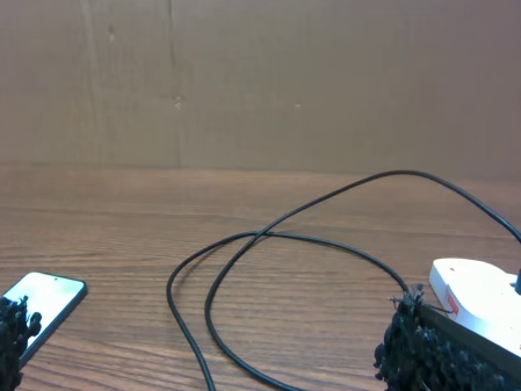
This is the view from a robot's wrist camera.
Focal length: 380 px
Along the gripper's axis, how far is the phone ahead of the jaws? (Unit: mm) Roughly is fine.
I'd say 221 mm.

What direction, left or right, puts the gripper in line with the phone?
Pretty sure it's left.

